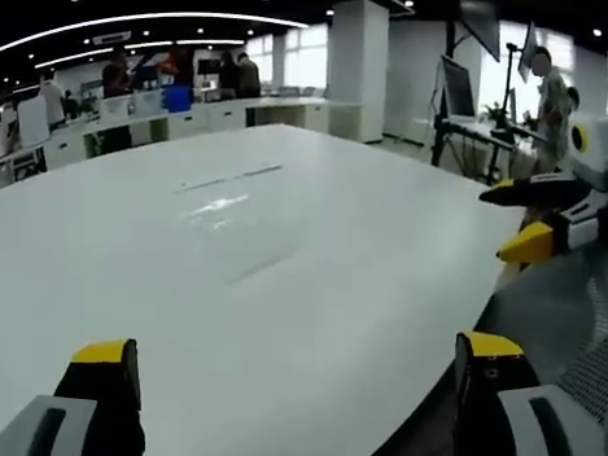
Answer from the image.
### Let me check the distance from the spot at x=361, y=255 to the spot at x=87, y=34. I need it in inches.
About 252.2 in

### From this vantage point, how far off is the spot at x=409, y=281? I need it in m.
About 0.339 m

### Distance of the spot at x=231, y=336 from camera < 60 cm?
Yes

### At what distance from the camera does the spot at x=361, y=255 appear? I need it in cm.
About 38.7 cm

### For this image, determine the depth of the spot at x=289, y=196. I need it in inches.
About 22.0 in

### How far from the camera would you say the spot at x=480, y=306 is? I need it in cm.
About 29.1 cm

